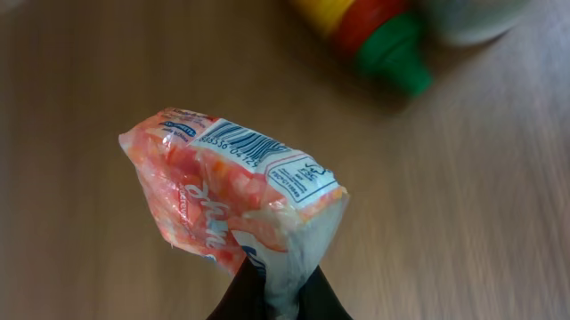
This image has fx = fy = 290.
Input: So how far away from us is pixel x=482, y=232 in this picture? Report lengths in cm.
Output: Approximately 17.3 centimeters.
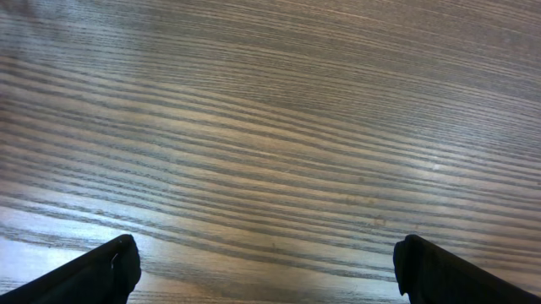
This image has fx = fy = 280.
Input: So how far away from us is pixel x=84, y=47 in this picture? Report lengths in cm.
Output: Approximately 17.9 centimeters.
